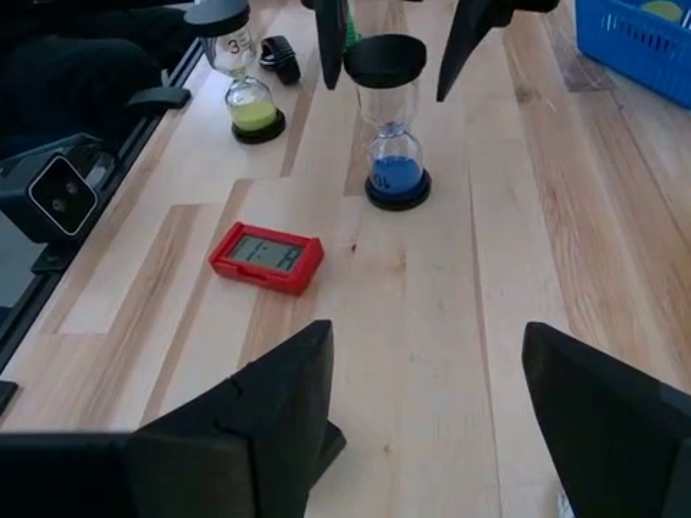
<question>Verify: TCP axis passes within 2 inches of the red rectangle at pixel (265, 256).</question>
<answer>No</answer>
<question>Along the direction of approach, how far does the red rectangle at pixel (265, 256) lie ahead of the tips?</question>
<answer>I'd say 7.0 inches.</answer>
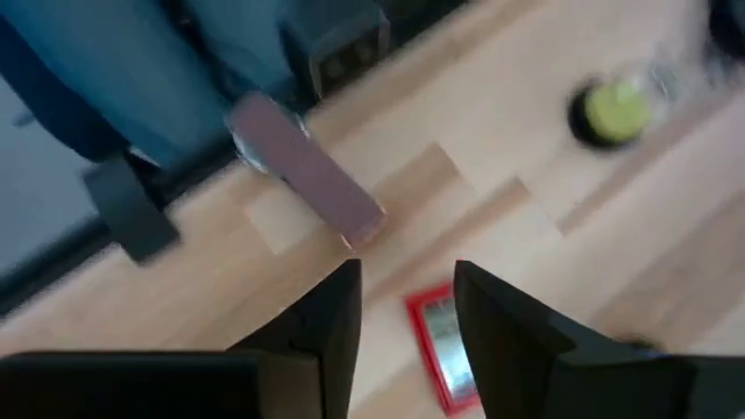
<question>Along the direction of approach, how far does the red rectangle at pixel (444, 332) lie ahead of the tips?</question>
<answer>I'd say 2.4 inches.</answer>
